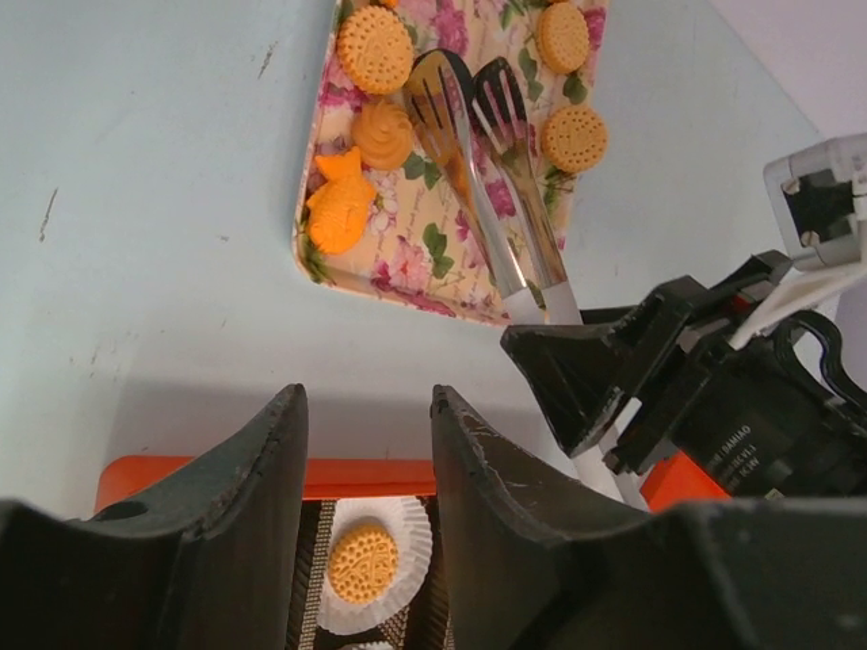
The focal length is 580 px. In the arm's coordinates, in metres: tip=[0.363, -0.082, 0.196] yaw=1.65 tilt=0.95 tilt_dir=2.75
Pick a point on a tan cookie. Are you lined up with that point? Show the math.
Tan cookie: at (373, 44)
Going straight down, the gripper lands at: (182, 340)
Offset right in the picture ≈ 0.105 m
Offset up in the picture ≈ 0.166 m
Picture right, in the arm's axes = (cos(yaw), sin(yaw)) = (cos(1.65), sin(1.65)) = (-0.079, 0.997)
Picture up, in the arm's axes = (-sin(yaw), cos(yaw)) = (-0.997, -0.079)
Move = offset right × picture right + offset up × picture up = 0.105 × (-0.079, 0.997) + 0.166 × (-0.997, -0.079) = (-0.174, 0.092) m
Goal = tip + move = (0.363, -0.082) + (-0.174, 0.092) = (0.189, 0.010) m
Length of the move = √((-0.174)² + 0.092²) = 0.197 m
Lined up (within 0.02 m)? 0.197 ≥ 0.02, so no
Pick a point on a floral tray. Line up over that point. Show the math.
Floral tray: at (412, 264)
Going straight down, the gripper lands at: (182, 340)
Offset right in the picture ≈ 0.146 m
Offset up in the picture ≈ 0.041 m
Picture right, in the arm's axes = (cos(yaw), sin(yaw)) = (cos(1.65), sin(1.65)) = (-0.079, 0.997)
Picture up, in the arm's axes = (-sin(yaw), cos(yaw)) = (-0.997, -0.079)
Move = offset right × picture right + offset up × picture up = 0.146 × (-0.079, 0.997) + 0.041 × (-0.997, -0.079) = (-0.052, 0.142) m
Goal = tip + move = (0.363, -0.082) + (-0.052, 0.142) = (0.311, 0.060) m
Length of the move = √((-0.052)² + 0.142²) = 0.151 m
Already lined up (within 0.02 m)? 0.151 ≥ 0.02, so no
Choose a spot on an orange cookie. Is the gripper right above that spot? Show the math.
Orange cookie: at (560, 34)
Going straight down, the gripper lands at: (182, 340)
Offset right in the picture ≈ 0.264 m
Offset up in the picture ≈ 0.207 m
Picture right, in the arm's axes = (cos(yaw), sin(yaw)) = (cos(1.65), sin(1.65)) = (-0.079, 0.997)
Picture up, in the arm's axes = (-sin(yaw), cos(yaw)) = (-0.997, -0.079)
Move = offset right × picture right + offset up × picture up = 0.264 × (-0.079, 0.997) + 0.207 × (-0.997, -0.079) = (-0.227, 0.247) m
Goal = tip + move = (0.363, -0.082) + (-0.227, 0.247) = (0.136, 0.165) m
Length of the move = √((-0.227)² + 0.247²) = 0.335 m
Lined up (within 0.02 m)? 0.335 ≥ 0.02, so no
